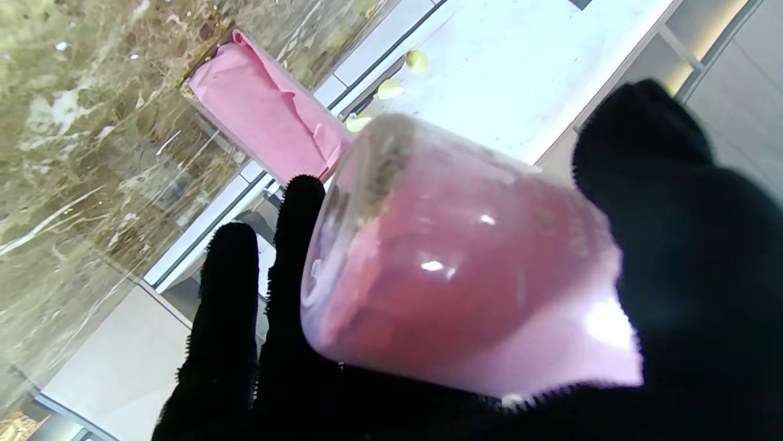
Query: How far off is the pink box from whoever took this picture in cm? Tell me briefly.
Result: Roughly 21.2 centimeters.
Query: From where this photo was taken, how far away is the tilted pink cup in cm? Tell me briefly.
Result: Maybe 6.9 centimeters.
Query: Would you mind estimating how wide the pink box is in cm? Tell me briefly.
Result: Around 5.5 centimeters, I'd say.
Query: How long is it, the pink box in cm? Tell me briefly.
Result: 10.1 centimeters, roughly.
